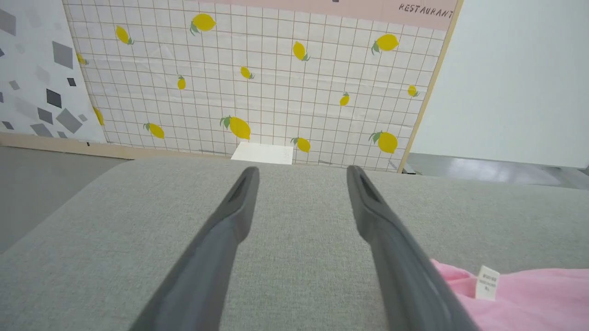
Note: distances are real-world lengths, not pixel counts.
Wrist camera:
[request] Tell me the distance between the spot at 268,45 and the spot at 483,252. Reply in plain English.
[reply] roughly 73.6 cm
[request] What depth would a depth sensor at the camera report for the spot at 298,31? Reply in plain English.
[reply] Estimated at 70.6 cm.
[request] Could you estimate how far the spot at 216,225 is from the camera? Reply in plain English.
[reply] The spot at 216,225 sits about 7.6 cm away.
